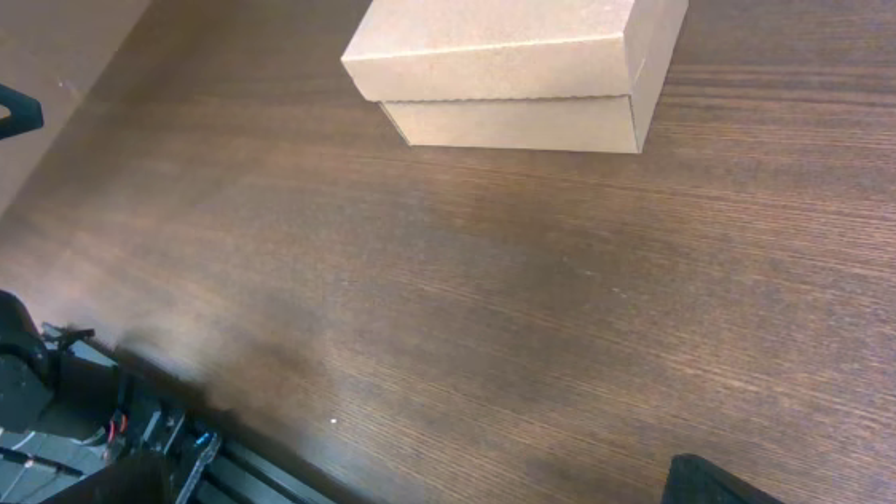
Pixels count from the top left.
What move in the gripper's own frame would carry the fingertips to the box @ (531,74)? Reply in plain English. -> For the jaws to reach the box @ (531,74), they need to travel 66 millimetres to the right, 58 millimetres up and 263 millimetres forward.
